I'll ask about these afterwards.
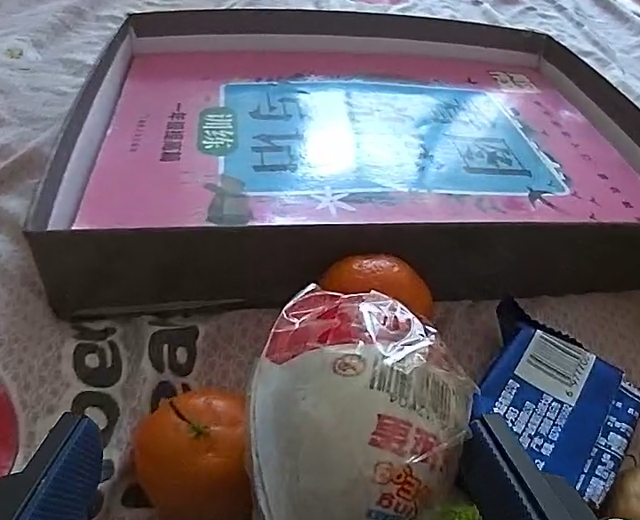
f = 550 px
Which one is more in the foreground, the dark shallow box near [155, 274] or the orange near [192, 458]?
The orange.
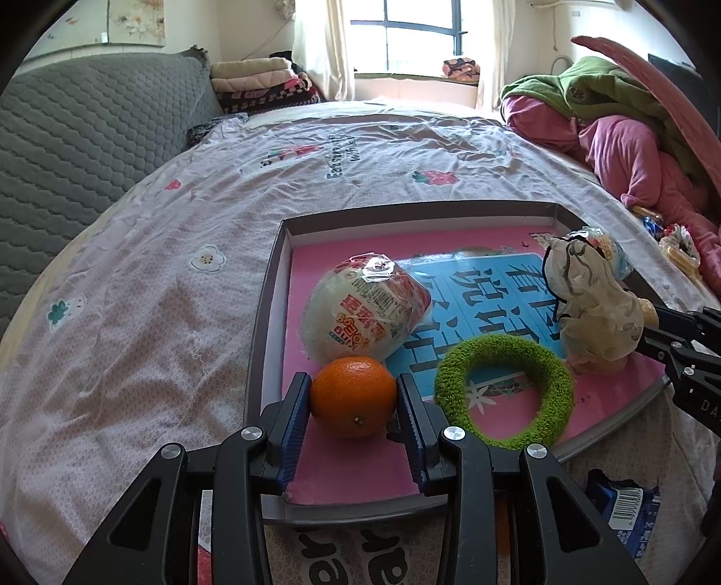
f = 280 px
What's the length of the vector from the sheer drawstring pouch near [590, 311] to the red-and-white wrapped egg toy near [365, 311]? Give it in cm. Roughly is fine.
12 cm.
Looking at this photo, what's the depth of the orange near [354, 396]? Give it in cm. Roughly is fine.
10 cm.
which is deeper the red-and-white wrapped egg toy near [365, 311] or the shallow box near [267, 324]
The shallow box.
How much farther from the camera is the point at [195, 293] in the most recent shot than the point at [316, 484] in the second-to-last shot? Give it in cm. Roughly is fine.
10 cm.
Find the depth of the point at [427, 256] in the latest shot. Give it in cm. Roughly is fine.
22 cm.
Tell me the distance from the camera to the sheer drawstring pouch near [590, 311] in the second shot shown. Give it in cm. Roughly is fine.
10 cm.
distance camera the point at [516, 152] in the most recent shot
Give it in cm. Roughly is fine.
46 cm.
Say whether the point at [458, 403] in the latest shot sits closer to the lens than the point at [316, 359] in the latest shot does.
Yes.
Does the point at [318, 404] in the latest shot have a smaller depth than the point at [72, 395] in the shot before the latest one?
Yes.
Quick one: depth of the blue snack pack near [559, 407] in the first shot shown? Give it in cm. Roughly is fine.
14 cm.
